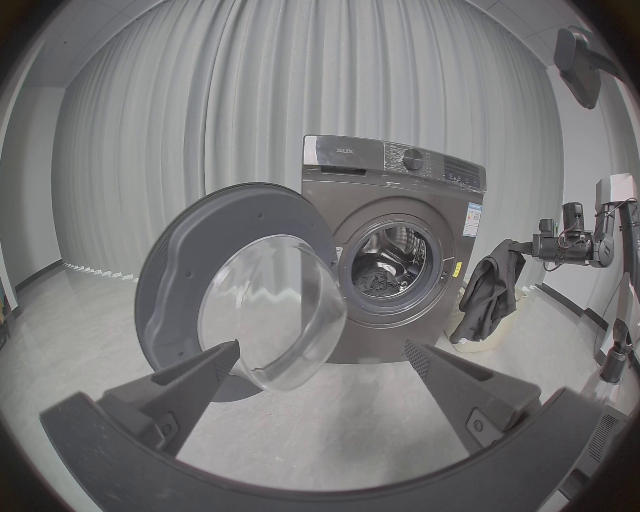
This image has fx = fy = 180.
The spot at (x=208, y=136) is it farther from camera than the spot at (x=190, y=296)?
A: No
B: Yes
B
Work out how far the spot at (x=172, y=254) is from the camera's viewpoint.
A: 18.0 centimeters
B: 5.2 centimeters
C: 9.6 centimeters
D: 33.6 centimeters
A
Say how far the spot at (x=172, y=254) is from the spot at (x=410, y=182).
A: 55.5 centimeters
B: 97.8 centimeters
A
distance from camera to the spot at (x=355, y=190)?
A: 83.6 centimeters
B: 46.3 centimeters
B
camera to the spot at (x=210, y=359) distance pls
A: 6.9 centimeters
B: 3.3 centimeters
C: 14.1 centimeters
D: 1.6 centimeters
A
